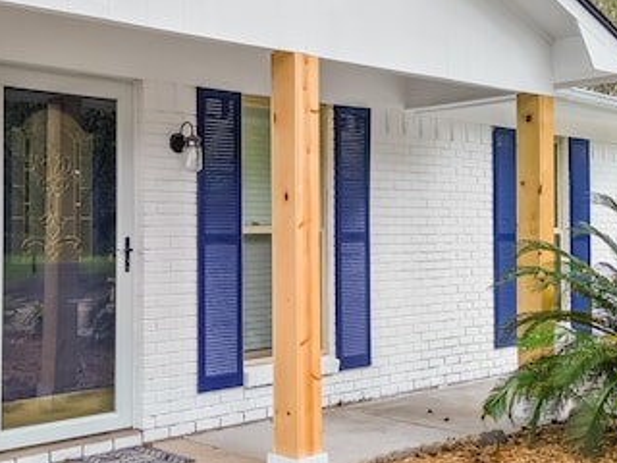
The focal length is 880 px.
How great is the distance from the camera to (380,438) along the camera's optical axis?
5.24m

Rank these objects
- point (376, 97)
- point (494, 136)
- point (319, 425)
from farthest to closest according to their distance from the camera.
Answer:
point (494, 136)
point (376, 97)
point (319, 425)

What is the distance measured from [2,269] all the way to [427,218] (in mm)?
3665

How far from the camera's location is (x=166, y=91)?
519cm

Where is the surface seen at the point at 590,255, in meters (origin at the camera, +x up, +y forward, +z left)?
(-0.23, 9.03, -2.74)

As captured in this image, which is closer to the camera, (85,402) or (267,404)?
(85,402)

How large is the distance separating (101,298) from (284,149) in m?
1.46

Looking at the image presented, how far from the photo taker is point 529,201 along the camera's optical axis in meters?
6.01

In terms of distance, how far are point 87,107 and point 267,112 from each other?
1.45m

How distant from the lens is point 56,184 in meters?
4.71

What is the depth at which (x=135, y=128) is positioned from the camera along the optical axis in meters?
5.05

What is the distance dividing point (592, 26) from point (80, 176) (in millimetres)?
3445

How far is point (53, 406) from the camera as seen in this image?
4723 mm

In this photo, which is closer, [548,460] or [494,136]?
[548,460]

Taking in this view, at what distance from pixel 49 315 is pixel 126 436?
2.73ft

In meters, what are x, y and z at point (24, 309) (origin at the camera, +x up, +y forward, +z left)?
(-0.42, 4.60, 1.52)

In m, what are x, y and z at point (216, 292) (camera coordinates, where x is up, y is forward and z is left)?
(-0.38, 5.45, 0.57)

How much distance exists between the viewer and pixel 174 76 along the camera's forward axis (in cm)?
520

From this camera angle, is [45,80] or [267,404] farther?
[267,404]

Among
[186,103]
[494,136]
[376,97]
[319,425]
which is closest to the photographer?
[319,425]

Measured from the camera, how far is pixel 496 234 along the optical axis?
7.79 meters

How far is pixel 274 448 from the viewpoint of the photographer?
4384 millimetres

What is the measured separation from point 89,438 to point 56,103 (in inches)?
73.2
